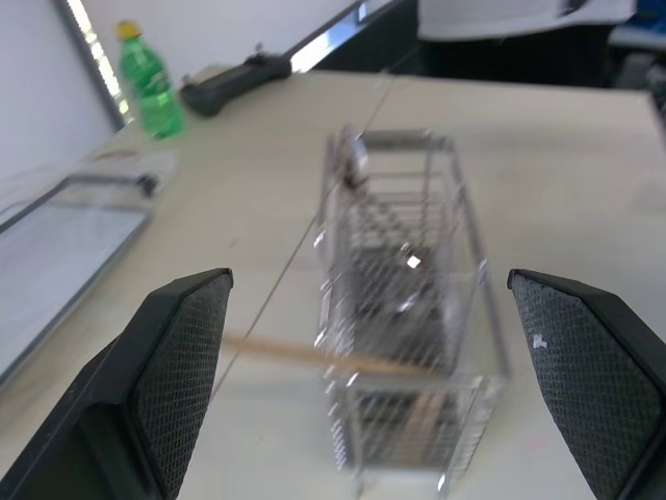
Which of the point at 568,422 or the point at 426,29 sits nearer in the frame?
the point at 568,422

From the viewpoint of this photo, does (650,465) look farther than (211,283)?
No

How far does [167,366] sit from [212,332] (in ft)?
0.074

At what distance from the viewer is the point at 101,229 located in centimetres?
47.0

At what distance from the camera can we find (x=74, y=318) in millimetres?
386

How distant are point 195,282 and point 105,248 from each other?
42.2 cm

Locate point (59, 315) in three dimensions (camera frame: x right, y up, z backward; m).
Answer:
(-0.256, -0.060, -0.379)

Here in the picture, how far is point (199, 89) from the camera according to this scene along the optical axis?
675mm

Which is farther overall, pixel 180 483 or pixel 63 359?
pixel 63 359

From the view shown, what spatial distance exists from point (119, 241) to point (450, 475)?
399 mm

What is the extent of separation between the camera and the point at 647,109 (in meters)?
0.605

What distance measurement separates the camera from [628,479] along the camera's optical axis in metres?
0.064

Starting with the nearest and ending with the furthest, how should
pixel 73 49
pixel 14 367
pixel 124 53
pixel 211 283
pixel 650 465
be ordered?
pixel 650 465 → pixel 211 283 → pixel 14 367 → pixel 124 53 → pixel 73 49

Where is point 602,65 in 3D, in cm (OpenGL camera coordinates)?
(54.4, 37.6, -82.2)

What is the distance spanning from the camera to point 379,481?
26.4 centimetres

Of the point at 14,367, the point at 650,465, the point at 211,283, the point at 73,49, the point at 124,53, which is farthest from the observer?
the point at 73,49

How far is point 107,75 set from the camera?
856mm

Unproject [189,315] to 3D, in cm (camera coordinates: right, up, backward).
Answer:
(-2.7, -1.2, -7.6)

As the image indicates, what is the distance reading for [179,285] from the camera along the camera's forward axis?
8.3cm

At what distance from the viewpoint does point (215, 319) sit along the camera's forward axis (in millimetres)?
93

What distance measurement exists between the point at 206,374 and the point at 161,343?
0.022m

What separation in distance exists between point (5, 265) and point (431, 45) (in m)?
0.824
